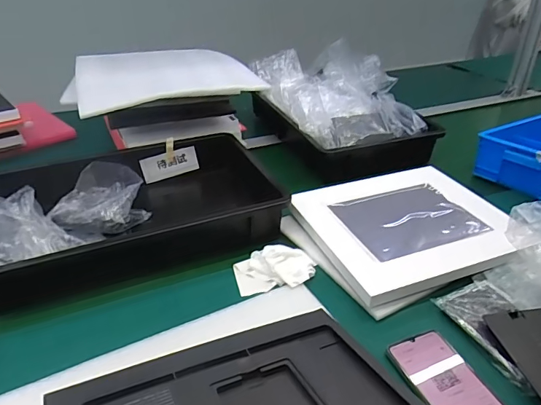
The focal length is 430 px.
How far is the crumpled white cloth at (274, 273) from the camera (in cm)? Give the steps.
Endpoints: (235, 279), (315, 263)
Actual span ≈ 11.5 cm
Apparent span = √((315 - 235)² + (279 - 263)²) = 82 px
Depth = focal length · actual span / apparent span = 430 · 11.5 / 82 = 60.3 cm
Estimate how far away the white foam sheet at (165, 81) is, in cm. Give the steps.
Endpoints: (60, 100), (250, 70)
Actual span ≈ 37.0 cm
Apparent span = √((250 - 60)² + (100 - 70)²) = 192 px
Depth = focal length · actual span / apparent span = 430 · 37.0 / 192 = 82.9 cm
